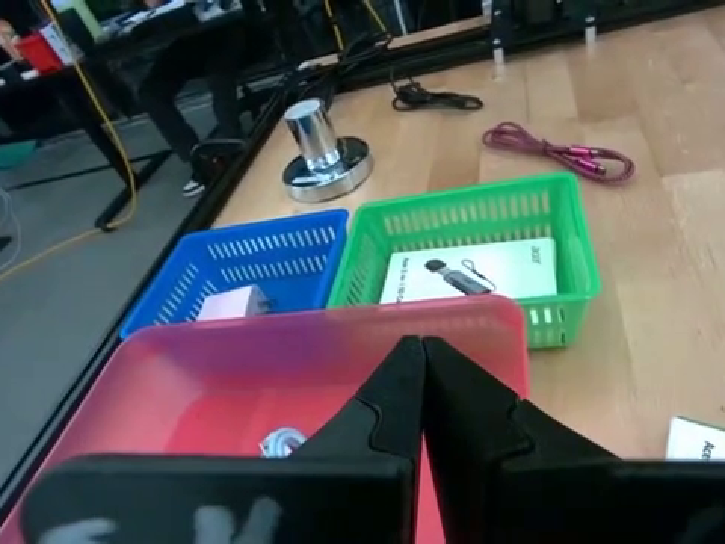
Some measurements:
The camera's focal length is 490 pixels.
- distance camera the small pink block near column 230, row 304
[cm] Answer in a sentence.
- The small pink block near column 230, row 304 lies at roughly 37.3 centimeters from the camera.
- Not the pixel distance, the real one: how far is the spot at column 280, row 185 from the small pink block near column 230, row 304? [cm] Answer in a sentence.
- The vector from the spot at column 280, row 185 to the small pink block near column 230, row 304 has a length of 21.9 centimeters.
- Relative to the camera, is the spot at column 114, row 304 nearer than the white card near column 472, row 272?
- No.
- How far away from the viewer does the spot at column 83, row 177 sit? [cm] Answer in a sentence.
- Measured from the camera, the spot at column 83, row 177 is 371.6 centimeters away.
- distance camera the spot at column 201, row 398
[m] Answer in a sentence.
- The camera is separated from the spot at column 201, row 398 by 0.351 meters.
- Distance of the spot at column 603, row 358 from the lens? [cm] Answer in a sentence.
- The spot at column 603, row 358 appears at a camera distance of 27.3 centimeters.
